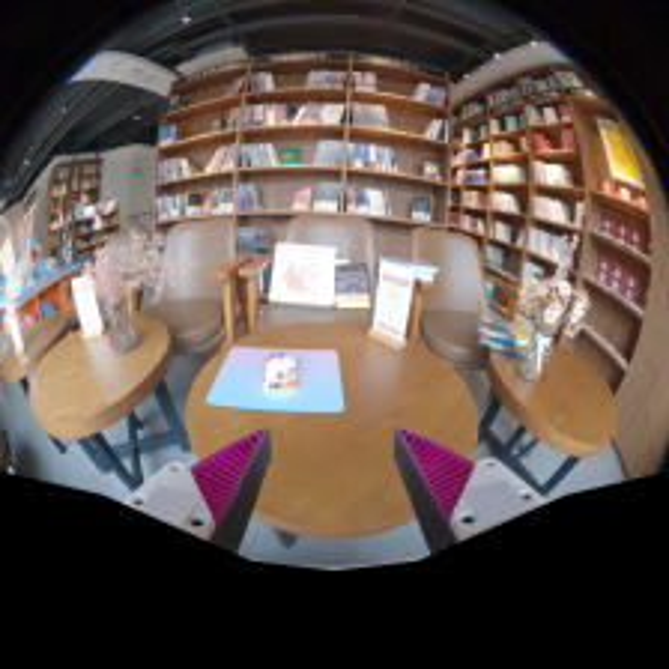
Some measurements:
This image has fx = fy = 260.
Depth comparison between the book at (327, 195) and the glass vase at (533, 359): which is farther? The book
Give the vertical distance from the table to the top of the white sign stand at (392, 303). About 7.5 in
